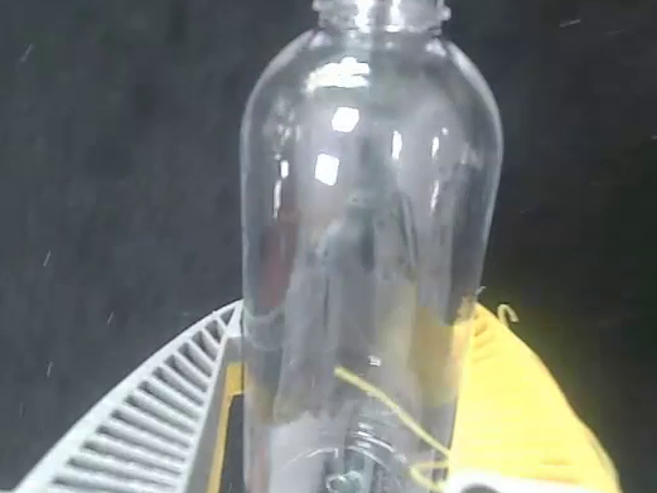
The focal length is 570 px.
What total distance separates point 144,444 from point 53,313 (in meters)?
0.126

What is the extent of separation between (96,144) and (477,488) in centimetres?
15.2

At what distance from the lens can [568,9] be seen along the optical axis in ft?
0.457

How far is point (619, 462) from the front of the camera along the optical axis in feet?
0.514

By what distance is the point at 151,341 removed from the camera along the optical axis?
0.619 ft

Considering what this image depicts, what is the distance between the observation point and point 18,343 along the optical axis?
0.203 metres

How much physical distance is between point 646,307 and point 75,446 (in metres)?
0.134

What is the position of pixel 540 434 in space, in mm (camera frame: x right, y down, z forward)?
(33, 30, 91)

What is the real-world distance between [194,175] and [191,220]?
14 millimetres

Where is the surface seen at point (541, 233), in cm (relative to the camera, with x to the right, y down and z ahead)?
(5.6, -0.3, 15.1)

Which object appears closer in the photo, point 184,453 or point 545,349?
point 184,453

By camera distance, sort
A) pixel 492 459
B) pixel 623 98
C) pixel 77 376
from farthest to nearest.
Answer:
pixel 77 376 → pixel 623 98 → pixel 492 459

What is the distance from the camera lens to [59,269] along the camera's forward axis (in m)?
0.192

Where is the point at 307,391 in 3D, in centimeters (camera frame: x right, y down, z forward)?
(-0.4, 2.7, 10.9)

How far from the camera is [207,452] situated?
0.096 m

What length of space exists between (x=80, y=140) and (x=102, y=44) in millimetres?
30

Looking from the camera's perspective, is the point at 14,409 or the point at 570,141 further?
the point at 14,409

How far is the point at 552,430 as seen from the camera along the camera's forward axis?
0.092 metres

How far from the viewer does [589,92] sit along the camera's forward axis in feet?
0.465

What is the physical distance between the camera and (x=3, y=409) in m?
0.211

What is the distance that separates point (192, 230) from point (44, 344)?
73 mm

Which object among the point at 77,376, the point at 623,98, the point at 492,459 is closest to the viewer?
the point at 492,459

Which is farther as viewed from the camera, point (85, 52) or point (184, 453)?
point (85, 52)
